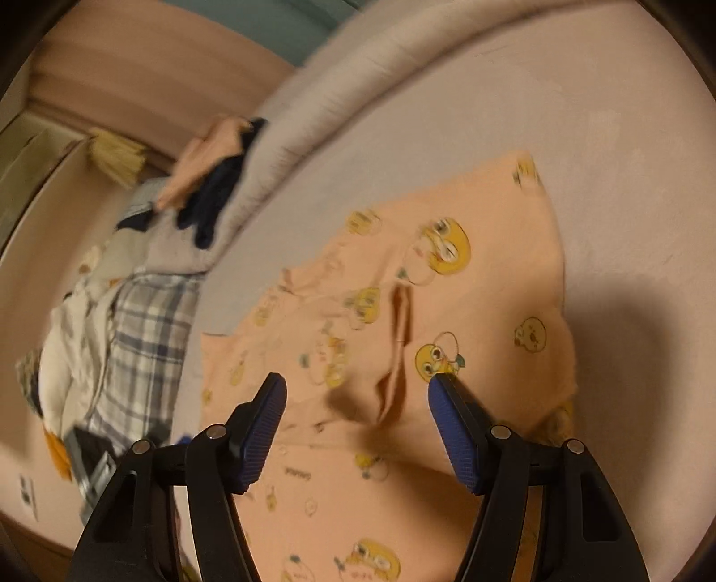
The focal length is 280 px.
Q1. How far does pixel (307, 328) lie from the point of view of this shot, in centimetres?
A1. 20 centimeters

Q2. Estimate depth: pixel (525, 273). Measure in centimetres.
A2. 10 centimeters

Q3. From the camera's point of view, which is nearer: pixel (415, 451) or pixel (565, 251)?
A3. Pixel (565, 251)

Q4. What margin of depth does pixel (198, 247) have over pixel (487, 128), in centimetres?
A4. 46 centimeters

